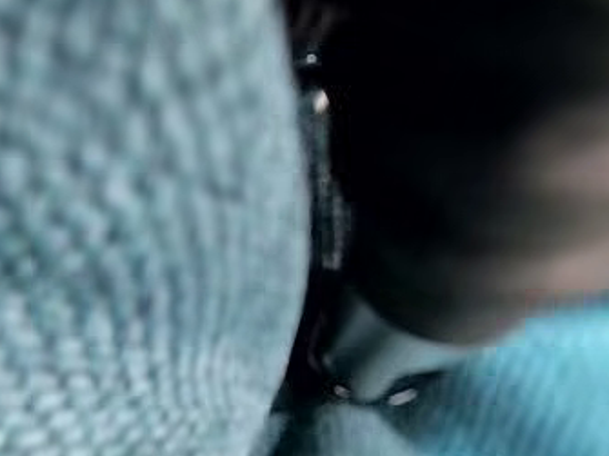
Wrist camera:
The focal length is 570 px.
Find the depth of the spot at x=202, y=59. 7.6 cm
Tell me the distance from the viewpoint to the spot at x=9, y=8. 6.2 cm
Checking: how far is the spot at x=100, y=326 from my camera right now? 7.6 cm
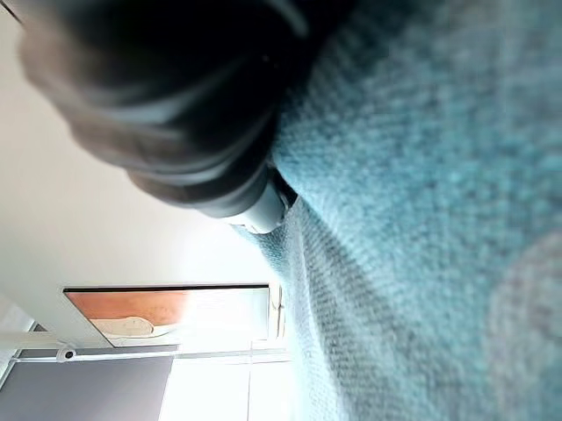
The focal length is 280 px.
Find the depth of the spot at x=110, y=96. 5.5 cm
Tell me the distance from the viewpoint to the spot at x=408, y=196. 6.3 cm
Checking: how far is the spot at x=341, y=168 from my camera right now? 6.8 cm
